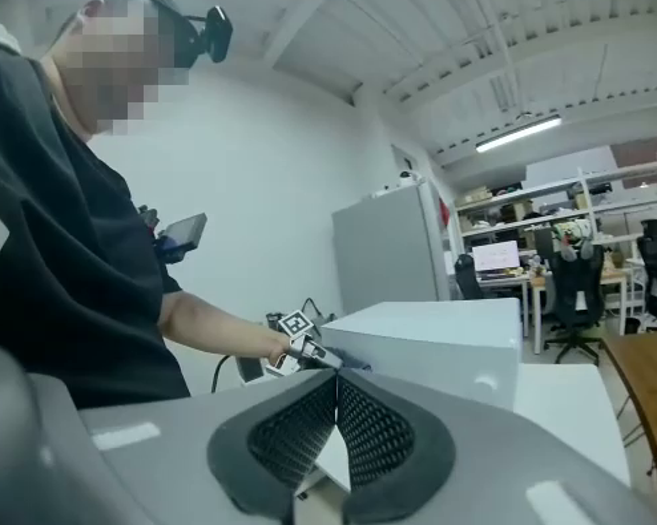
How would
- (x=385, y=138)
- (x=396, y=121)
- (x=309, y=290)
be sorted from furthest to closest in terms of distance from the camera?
(x=396, y=121) > (x=385, y=138) > (x=309, y=290)

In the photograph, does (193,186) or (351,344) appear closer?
(351,344)

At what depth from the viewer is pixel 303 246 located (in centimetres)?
114.4

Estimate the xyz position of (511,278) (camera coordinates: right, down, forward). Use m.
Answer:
(2.167, 0.163, 1.877)

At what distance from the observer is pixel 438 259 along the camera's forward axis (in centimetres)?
77.7

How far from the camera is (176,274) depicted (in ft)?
2.435

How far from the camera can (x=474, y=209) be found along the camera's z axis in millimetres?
2646

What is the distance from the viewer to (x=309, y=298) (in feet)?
3.636

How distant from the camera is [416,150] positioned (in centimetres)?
186.8

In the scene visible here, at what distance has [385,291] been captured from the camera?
0.952 m

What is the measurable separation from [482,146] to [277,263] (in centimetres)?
282.5

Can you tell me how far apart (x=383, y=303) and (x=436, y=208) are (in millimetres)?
504

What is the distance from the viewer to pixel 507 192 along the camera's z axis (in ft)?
7.126

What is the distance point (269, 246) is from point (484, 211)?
348.9 cm

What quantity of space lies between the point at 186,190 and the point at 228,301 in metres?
0.542

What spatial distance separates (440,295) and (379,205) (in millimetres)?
504

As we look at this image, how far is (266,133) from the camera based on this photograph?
1.110m

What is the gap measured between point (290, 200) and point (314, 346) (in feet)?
2.970

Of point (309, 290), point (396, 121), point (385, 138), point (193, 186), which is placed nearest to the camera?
point (193, 186)

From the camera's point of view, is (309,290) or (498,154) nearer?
(309,290)

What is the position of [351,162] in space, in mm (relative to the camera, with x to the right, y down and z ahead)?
(179, -801, 1534)

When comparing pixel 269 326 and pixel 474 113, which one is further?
pixel 474 113

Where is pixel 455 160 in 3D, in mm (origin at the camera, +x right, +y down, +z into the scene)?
(2047, -1712, 2787)
